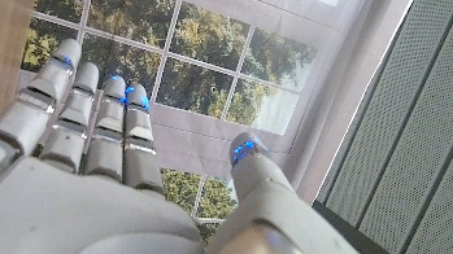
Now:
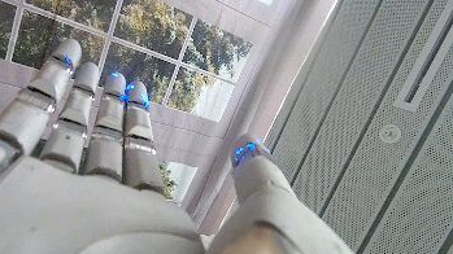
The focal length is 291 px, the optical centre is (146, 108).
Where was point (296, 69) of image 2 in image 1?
[371, 73]
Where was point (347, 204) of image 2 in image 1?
[443, 227]
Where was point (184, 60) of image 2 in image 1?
[243, 71]
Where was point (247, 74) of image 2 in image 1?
[313, 82]
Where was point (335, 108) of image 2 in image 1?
[417, 116]
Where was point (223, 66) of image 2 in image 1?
[286, 75]
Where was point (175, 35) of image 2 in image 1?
[233, 46]
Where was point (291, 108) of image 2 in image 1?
[360, 118]
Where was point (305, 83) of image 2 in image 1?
[376, 90]
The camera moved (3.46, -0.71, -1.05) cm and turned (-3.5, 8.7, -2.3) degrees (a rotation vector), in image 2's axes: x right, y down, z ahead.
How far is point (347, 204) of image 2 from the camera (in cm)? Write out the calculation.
Same point in image 1: (443, 227)
Lens distortion: small, but non-square pixels can throw off triangulation
Depth by eye ≈ 127.3 cm
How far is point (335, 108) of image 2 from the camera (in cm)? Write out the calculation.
Same point in image 1: (417, 116)
Lens distortion: small
Corrected for the turn = (417, 116) rotated by (3.5, -8.7, 2.3) degrees = (344, 107)
Disparity in x = 344 − 335 = 9 px, too small to triangulate
Depth by eye ≈ 141.7 cm
